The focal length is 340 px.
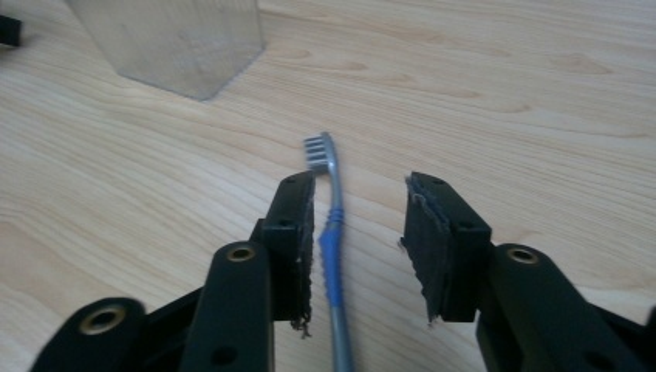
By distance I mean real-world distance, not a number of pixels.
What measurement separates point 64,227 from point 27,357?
2.64 inches

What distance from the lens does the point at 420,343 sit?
0.140 meters

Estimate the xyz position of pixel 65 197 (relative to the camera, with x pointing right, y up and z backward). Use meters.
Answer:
(-0.155, -0.006, -0.197)

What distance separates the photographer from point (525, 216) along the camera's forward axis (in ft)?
0.567

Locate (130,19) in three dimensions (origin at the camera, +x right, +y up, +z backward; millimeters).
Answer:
(-122, 104, -207)

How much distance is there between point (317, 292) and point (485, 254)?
9.6 centimetres

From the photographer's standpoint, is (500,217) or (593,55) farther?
(593,55)

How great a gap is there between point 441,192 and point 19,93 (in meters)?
0.334

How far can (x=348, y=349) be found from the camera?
135 millimetres

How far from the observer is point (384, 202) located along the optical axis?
18.3cm

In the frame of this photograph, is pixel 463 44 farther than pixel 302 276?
Yes

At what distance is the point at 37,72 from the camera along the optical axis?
282mm

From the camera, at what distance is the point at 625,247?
0.524 ft

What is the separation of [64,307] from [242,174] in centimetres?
10.7

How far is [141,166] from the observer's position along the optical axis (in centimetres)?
20.9

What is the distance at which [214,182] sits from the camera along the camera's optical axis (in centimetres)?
19.8

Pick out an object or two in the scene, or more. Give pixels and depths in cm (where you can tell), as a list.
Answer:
- clear box [177, 37]
- toothbrush [336, 239]: 16.2 cm

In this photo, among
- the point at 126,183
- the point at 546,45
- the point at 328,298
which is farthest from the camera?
the point at 546,45
